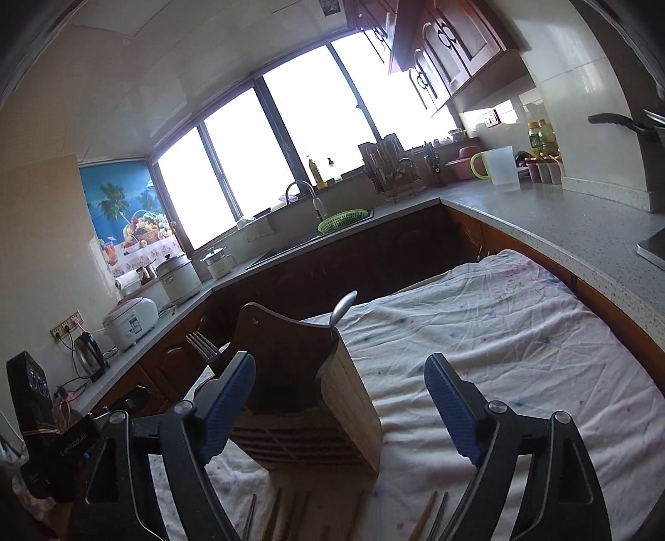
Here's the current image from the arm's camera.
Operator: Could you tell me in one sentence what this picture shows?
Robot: A two-fingered gripper is held over a cloth-covered table with a utensil holder on it, in a kitchen with dark wooden cabinets.
Operator: I need to know which of point 466,326 and point 327,70 is farther from the camera. Tell me briefly.
Robot: My answer is point 327,70.
Operator: Point 431,265 — depth? Tell me briefly.
Robot: 47.0 inches or so.
Operator: Depth reading at point 265,405? Tell me briefly.
Robot: Its depth is about 7.2 inches.
Operator: How far does the fork near 204,346 lie from the point of view of this shot? Tell me briefly.
Robot: 9.7 inches.
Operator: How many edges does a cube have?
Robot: A cube has twelve edges.
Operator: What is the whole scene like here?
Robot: This is a kitchen seen at a tilt, with a grey countertop running around the room beneath a row of bright windows. In the foreground, the open fingers of a gripper reach over a table covered in a pale, wrinkled cloth, where a brown holder with utensils stands. Appliances, bottles and a jug sit along the counter, and a colourful picture of fruit and palm trees hangs on the left wall.
